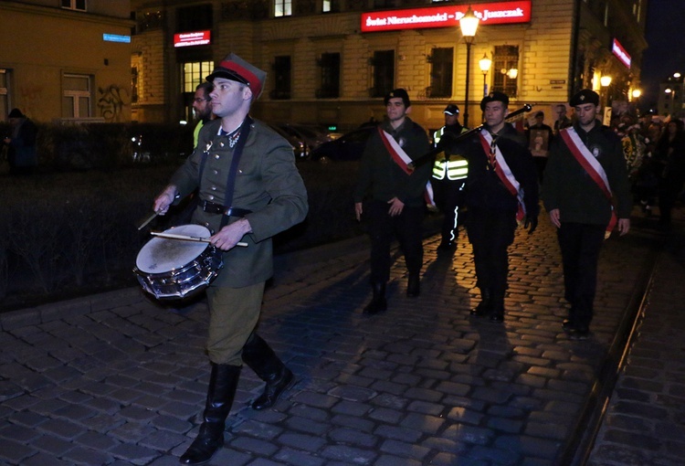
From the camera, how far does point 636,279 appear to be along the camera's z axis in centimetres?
860

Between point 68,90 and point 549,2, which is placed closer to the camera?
point 68,90

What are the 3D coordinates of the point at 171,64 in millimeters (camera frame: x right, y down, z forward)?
(-12366, -12168, 52688)

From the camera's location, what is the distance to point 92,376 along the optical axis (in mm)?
5168

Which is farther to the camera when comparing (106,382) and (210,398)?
(106,382)

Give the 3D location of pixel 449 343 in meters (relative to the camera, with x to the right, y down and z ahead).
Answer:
(0.88, 0.91, 6.00)

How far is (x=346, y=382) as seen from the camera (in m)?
5.09

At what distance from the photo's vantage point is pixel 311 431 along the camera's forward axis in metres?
4.30

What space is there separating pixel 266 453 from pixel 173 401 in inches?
37.9

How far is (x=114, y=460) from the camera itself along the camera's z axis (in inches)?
155

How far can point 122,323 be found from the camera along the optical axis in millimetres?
6344

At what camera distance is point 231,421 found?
4430mm

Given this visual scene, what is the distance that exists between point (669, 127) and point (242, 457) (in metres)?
12.5

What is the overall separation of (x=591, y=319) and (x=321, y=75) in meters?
39.9

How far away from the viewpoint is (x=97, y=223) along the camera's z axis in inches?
283

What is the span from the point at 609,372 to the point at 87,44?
23.9 meters

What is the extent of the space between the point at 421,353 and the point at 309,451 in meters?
1.89

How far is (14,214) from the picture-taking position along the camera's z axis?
6.48m

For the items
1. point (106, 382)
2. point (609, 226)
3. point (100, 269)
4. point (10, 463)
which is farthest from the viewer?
point (100, 269)

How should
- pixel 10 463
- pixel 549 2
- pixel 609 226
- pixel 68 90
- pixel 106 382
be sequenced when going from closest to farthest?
pixel 10 463, pixel 106 382, pixel 609 226, pixel 68 90, pixel 549 2

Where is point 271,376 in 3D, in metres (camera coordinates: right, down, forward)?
(-0.44, 0.90, 4.59)

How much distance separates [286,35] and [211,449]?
4406 centimetres

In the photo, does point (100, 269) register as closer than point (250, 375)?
No
